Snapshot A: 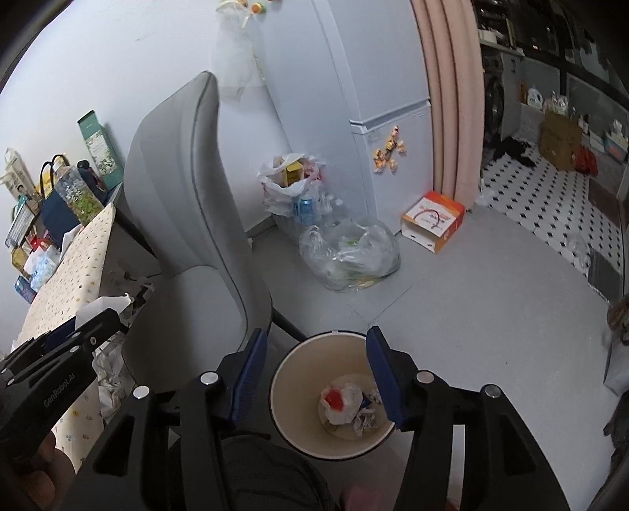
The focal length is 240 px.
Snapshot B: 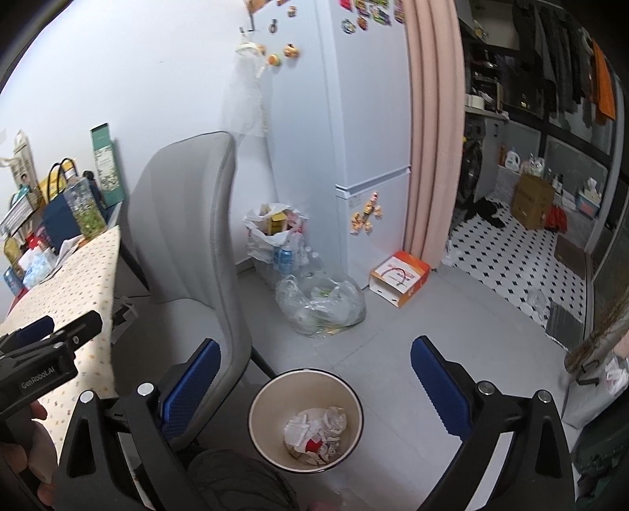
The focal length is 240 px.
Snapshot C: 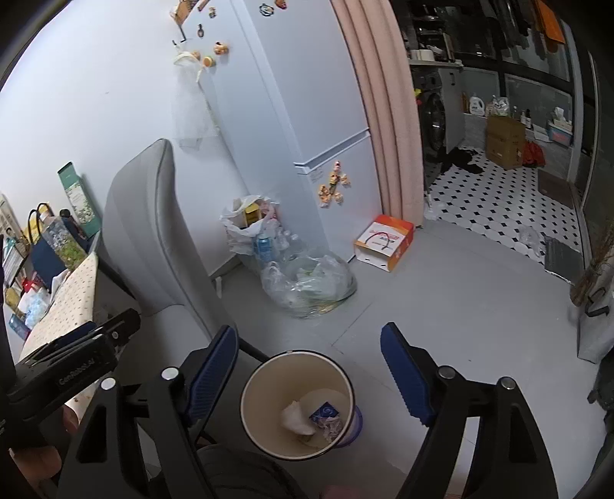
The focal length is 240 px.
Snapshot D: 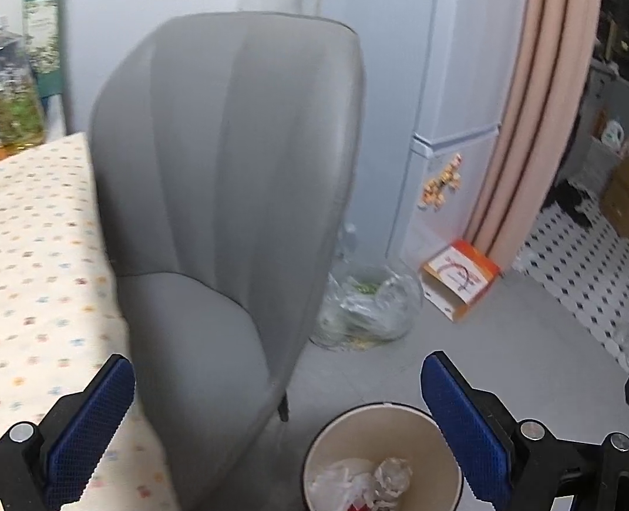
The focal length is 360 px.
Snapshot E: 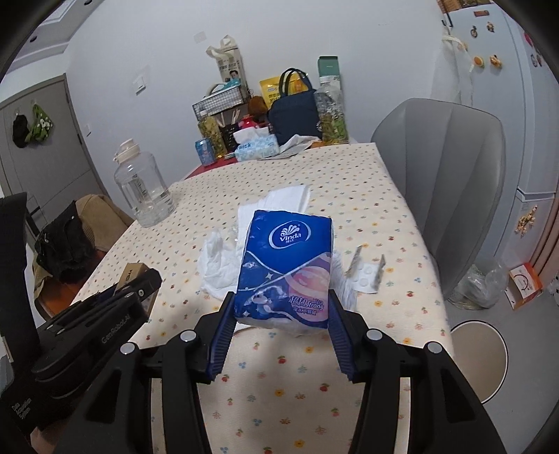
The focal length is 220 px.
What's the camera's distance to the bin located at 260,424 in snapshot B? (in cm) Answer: About 46.4 cm
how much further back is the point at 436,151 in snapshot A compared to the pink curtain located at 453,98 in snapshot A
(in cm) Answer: About 26.6 cm
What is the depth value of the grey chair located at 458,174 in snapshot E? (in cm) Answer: About 40.2 cm
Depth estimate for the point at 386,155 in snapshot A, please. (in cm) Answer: About 76.8 cm
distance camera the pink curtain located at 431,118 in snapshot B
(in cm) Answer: About 77.8 cm
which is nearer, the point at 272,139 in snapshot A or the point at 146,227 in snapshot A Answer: The point at 146,227 in snapshot A
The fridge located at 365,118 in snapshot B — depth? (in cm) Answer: About 71.3 cm
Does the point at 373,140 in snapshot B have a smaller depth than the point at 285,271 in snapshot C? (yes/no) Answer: Yes
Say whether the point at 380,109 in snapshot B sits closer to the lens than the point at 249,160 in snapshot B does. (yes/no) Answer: Yes
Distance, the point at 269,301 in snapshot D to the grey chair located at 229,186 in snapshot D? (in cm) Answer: About 18.1 cm
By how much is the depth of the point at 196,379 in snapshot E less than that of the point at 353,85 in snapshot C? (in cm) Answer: 72.2 cm
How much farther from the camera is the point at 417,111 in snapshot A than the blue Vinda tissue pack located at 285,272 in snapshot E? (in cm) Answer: 62.7 cm
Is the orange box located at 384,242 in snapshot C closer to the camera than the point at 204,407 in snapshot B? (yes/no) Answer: No
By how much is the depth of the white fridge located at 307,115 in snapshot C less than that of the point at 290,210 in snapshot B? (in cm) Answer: 47.7 cm
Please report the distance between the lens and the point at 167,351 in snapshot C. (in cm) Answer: About 54.8 cm
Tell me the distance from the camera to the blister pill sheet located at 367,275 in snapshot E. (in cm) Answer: About 22.2 cm
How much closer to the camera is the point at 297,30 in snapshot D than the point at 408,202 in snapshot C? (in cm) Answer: 67.9 cm
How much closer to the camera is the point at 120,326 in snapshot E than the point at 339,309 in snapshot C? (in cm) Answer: 94.3 cm
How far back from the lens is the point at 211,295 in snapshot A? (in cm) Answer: About 56.2 cm
